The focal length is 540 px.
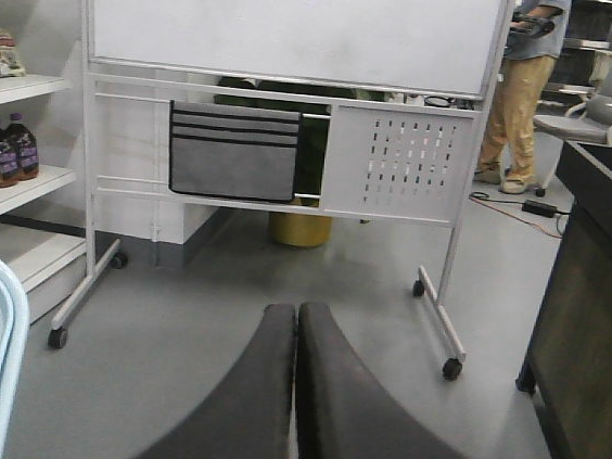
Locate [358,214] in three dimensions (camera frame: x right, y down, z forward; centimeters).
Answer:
(16.8, -4.9, 172.0)

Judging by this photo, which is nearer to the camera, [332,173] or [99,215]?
[332,173]

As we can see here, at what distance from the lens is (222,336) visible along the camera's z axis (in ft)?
5.752

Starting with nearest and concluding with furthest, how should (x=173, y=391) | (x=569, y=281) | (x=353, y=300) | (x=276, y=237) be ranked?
(x=569, y=281) < (x=173, y=391) < (x=353, y=300) < (x=276, y=237)

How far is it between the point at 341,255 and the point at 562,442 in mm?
1236

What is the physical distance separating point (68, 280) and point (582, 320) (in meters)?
1.550

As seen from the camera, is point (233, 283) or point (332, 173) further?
point (233, 283)

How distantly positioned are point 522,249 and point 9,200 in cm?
224.7

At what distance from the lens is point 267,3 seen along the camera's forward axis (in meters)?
1.477

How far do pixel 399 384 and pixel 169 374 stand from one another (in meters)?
0.677

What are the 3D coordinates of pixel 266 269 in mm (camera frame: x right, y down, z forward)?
(-163, 165, 2197)

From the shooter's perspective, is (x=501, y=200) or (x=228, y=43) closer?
(x=228, y=43)

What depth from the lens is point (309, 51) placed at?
1.524 meters

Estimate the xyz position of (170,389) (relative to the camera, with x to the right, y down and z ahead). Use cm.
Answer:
(-37.6, 44.3, 151.0)

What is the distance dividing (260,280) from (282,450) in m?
2.059

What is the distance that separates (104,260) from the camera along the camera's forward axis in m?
1.940

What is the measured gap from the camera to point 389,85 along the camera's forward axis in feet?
5.114

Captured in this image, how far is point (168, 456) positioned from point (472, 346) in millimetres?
1921

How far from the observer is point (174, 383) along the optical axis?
1.534 metres

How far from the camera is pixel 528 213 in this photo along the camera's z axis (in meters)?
3.185

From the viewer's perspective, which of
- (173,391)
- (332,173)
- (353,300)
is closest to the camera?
(173,391)

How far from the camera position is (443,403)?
157.7cm

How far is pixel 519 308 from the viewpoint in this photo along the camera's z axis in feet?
6.980
